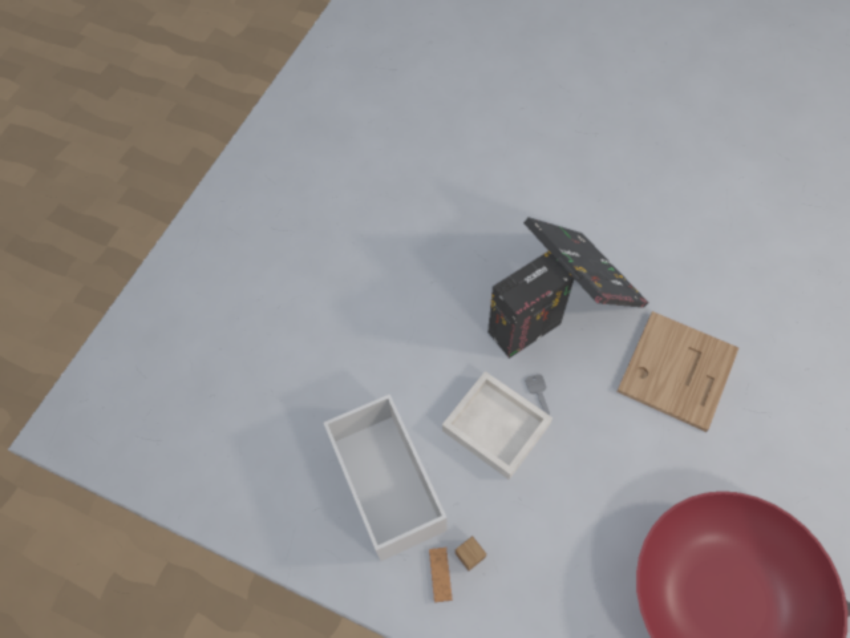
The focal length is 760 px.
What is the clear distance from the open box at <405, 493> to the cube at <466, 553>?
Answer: 2.2cm
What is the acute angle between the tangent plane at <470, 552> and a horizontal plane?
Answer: 0°
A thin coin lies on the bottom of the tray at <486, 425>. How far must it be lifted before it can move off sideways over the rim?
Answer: 1.5cm
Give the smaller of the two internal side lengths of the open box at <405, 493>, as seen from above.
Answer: 6.7cm
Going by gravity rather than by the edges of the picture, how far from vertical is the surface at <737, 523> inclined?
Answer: 50°
